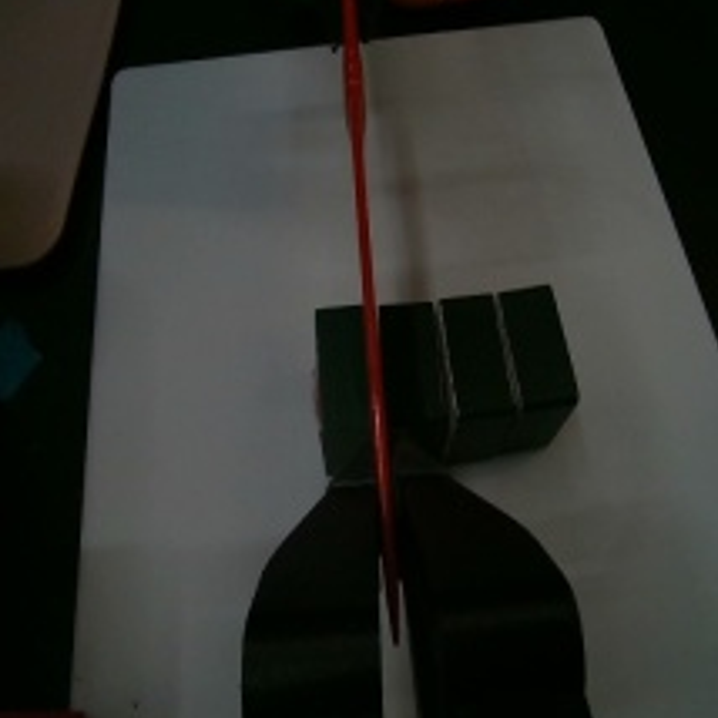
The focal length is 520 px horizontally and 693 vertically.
distance from camera to pixel (585,145)?
=> Around 27.2cm
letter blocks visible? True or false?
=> False
Find any dark sushi blocks. Give the pixel, then the depth in cm. (Use 'skip' if it's out of view.)
=> (447,380), 18.0cm
Give the depth of pixel (457,434) relative to the camera.
=> Around 18.2cm
